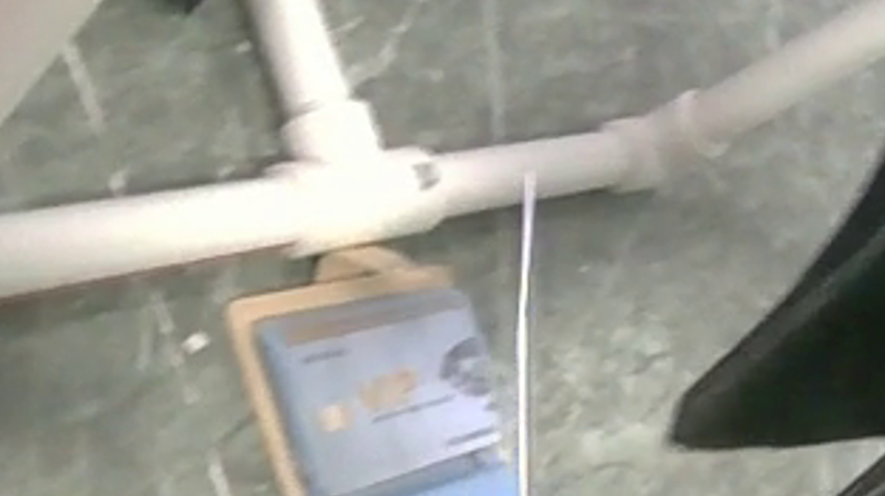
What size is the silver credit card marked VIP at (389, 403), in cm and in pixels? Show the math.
True size: about 7.4 cm
Endpoints: (358, 303), (416, 490)
Size in the image = sqrt((416 - 358)^2 + (490 - 303)^2) = 196 px
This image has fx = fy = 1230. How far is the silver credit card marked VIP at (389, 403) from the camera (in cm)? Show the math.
Depth = focal length * true size / size in the image = 1230 * 7.4 / 196 = 46.4 cm
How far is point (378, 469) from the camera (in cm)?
43.9
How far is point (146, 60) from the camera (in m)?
0.429
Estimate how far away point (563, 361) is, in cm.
53.9
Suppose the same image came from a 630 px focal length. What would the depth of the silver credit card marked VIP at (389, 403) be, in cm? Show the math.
Depth = focal length * true size / size in the image = 630 * 7.4 / 196 = 23.8 cm
